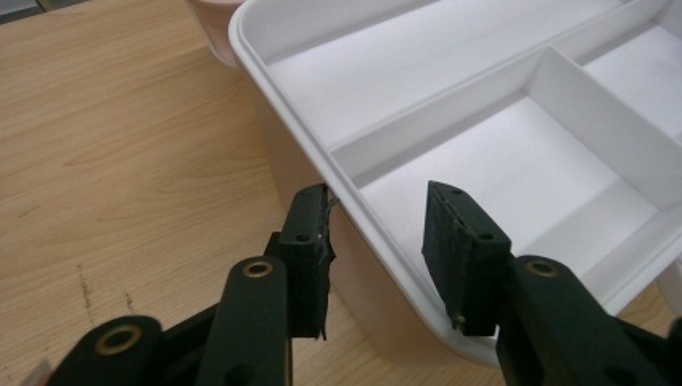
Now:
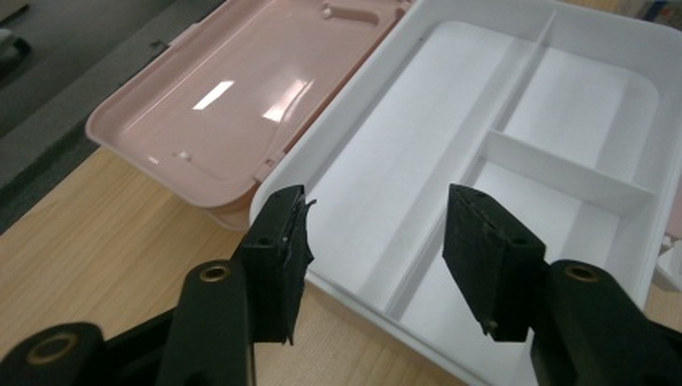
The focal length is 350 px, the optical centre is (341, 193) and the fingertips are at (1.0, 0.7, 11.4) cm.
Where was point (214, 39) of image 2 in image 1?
out of view
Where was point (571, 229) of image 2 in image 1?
[584, 207]
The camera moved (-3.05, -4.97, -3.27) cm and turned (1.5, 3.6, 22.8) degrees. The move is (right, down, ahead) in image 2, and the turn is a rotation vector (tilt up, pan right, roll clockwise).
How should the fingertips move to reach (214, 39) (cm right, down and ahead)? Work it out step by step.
Match in image 1: out of view, so can't triangulate
Estimated depth ≈ 28.3 cm
Right of the camera = (x - centre x) · depth / focal length = (214 - 341) · 28.3 / 350 = -10.3 cm
Down from the camera = (y - centre y) · depth / focal length = (39 - 193) · 28.3 / 350 = -12.5 cm
From the fingertips = (right, down, depth) - fingertips = (-10.3, -12.5, 28.3) - (1.0, 0.7, 11.4) = (-11.3, -13.2, 16.9) cm
Between the fingers? no
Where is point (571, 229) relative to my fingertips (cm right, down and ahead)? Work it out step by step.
Match in image 1: (584, 207)
Lens distortion: small
With the camera's turn undone = (584, 207) rotated by (-1.5, -3.6, -22.8) degrees = (542, 128)
Parallax in y = 128 - 229 = -101 px
Pixels from centre = 128 - 193 = -65 px
Depth = (focal length · move down - pixels from centre · move ahead) / parallax = (350 · (-4.97) - (-65) · (-3.27)) / (-101) = (-1739.5 - 212.55) / (-101) = -1952.05 / (-101) = 19.3 cm
Right of the camera = (x - centre x) · depth / focal length = (571 - 341) · 19.3 / 350 = 12.7 cm
Down from the camera = (y - centre y) · depth / focal length = (229 - 193) · 19.3 / 350 = 2.0 cm
From the fingertips = (right, down, depth) - fingertips = (12.7, 2.0, 19.3) - (1.0, 0.7, 11.4) = (11.7, 1.3, 7.9) cm
Between the fingers? no
